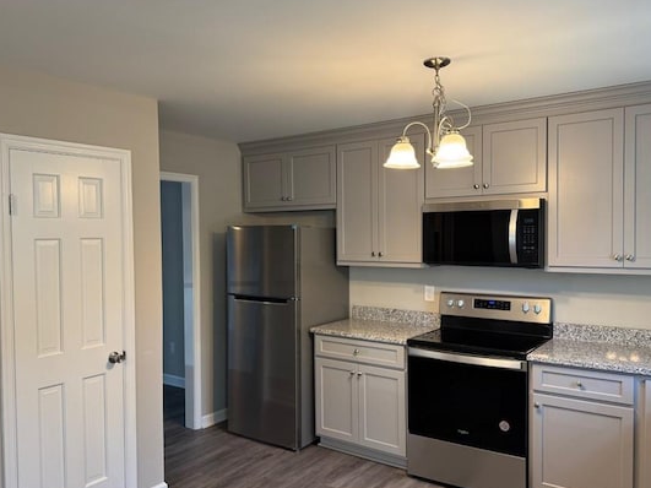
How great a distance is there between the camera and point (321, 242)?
4.07 m

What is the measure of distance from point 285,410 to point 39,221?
219 cm

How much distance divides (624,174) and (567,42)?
1078mm

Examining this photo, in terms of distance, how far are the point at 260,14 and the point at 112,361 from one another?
1978mm

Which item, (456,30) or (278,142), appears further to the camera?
(278,142)

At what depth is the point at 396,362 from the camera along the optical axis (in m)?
3.53

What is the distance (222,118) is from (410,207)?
4.69 feet

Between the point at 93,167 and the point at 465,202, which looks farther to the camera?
the point at 465,202

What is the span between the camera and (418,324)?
13.3 ft

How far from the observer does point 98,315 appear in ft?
9.17

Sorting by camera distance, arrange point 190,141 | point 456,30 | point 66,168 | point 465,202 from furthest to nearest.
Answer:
point 190,141 → point 465,202 → point 66,168 → point 456,30

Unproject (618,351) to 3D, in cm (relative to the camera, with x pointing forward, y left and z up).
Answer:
(310, -167, -61)

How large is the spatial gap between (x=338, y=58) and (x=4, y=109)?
62.1 inches

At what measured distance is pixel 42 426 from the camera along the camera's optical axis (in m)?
2.56

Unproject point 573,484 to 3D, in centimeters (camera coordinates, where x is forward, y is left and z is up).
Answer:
(293, -135, -131)

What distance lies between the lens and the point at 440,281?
3.97 meters

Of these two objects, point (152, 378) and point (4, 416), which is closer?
point (4, 416)

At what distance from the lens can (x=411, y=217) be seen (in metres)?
3.74

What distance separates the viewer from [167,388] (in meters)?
5.54

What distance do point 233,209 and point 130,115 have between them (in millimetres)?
1698

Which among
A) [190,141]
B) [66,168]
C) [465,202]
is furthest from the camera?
[190,141]

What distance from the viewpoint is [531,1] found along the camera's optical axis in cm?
186

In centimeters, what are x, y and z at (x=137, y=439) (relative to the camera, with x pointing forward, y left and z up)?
(301, 109, -113)
